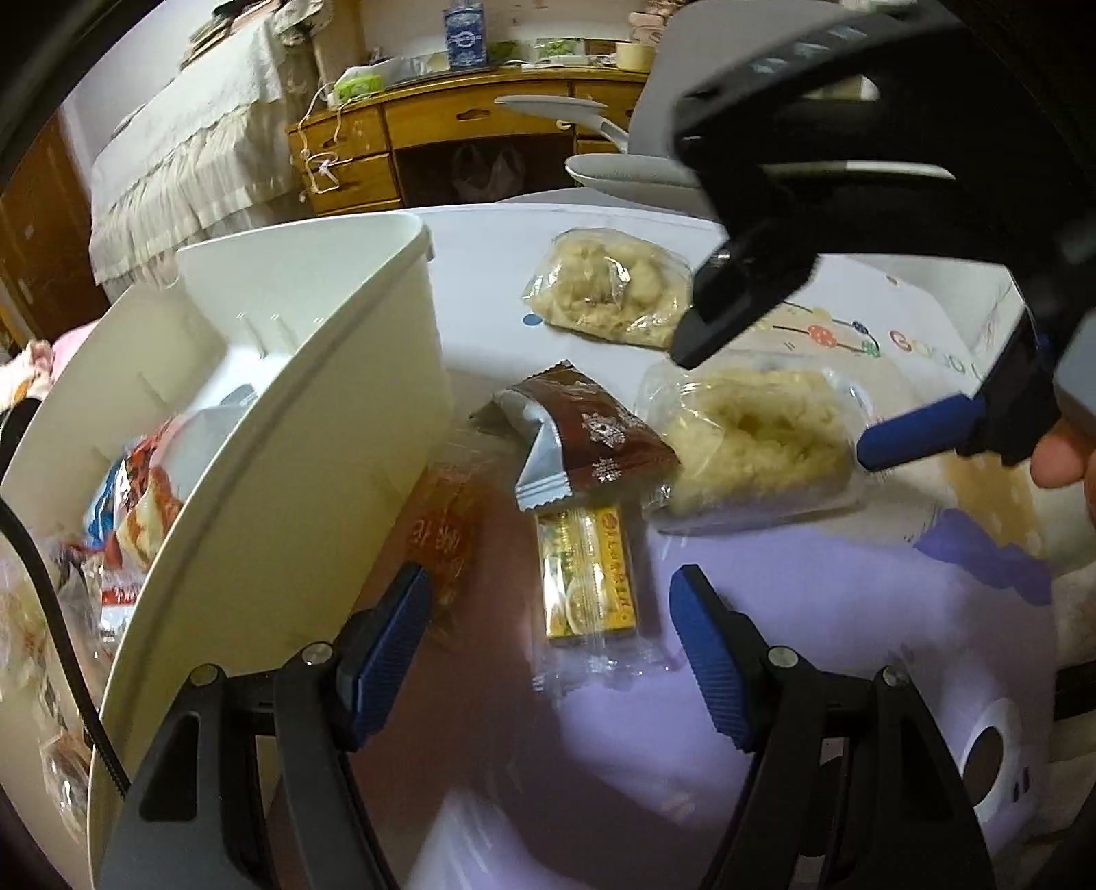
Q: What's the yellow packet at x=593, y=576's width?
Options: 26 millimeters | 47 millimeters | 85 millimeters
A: 26 millimeters
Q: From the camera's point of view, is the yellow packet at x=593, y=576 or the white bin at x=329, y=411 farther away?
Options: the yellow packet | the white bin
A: the yellow packet
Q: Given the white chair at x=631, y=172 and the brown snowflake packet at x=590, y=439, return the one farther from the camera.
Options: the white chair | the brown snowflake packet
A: the white chair
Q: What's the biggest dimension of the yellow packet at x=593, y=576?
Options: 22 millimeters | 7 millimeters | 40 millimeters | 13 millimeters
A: 40 millimeters
